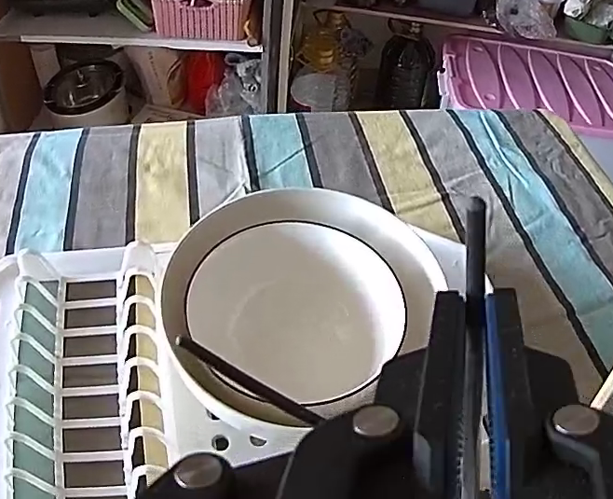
How far back from the lens is the black chopstick at (476, 255)? Use a full sentence.
From the viewpoint of this photo, the black chopstick at (476, 255) is 0.134 meters away.
How far back from the lens is the rack at (43, 450)? Use a full sentence.
From the viewpoint of this photo, the rack at (43, 450) is 0.302 meters away.
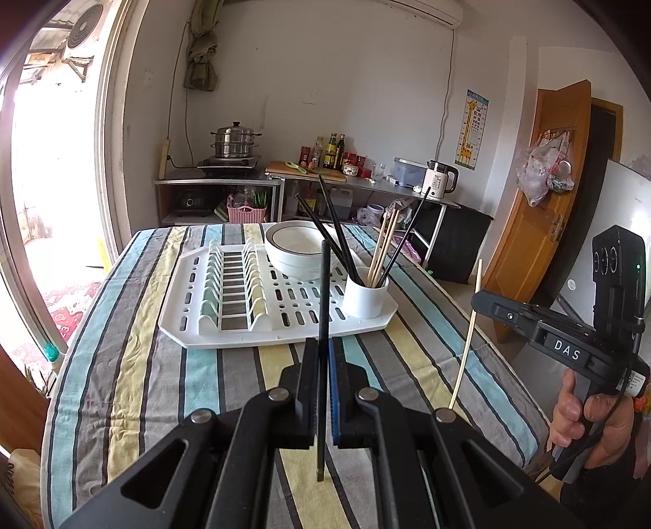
How far back from the lens is the black chopstick at (324, 301)? Use a full sentence.
From the viewpoint of this photo, the black chopstick at (324, 301) is 0.144 meters away.
How far back from the lens is the spot at pixel (287, 206)? Use a full sentence.
From the viewpoint of this photo, the spot at pixel (287, 206) is 1.619 meters away.
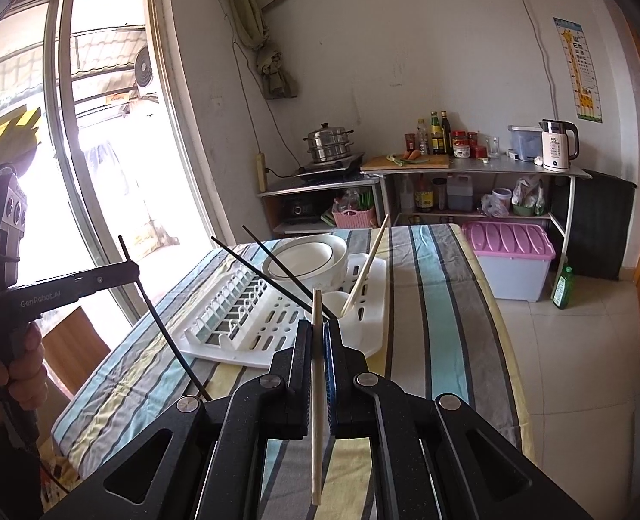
How far back from the lens is the spot at pixel (368, 403)? Use a full sentence.
From the viewpoint of this photo, the spot at pixel (368, 403) is 0.071 meters away.
How far back from the lens is the spot at pixel (196, 72)? Use a full sentence.
From the viewpoint of this photo, the spot at pixel (196, 72) is 1.022 meters away.
